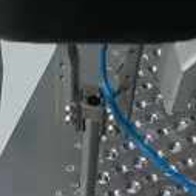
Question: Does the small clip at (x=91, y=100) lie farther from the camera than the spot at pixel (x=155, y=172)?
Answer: no

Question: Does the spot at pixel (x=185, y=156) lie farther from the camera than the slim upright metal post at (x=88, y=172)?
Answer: yes

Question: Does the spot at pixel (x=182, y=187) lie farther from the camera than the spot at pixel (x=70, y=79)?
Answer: yes

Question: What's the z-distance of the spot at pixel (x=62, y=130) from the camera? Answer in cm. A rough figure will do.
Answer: about 34 centimeters

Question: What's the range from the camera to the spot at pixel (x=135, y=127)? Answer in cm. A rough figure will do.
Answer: about 34 centimeters

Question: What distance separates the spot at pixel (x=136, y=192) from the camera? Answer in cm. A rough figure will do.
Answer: about 31 centimeters

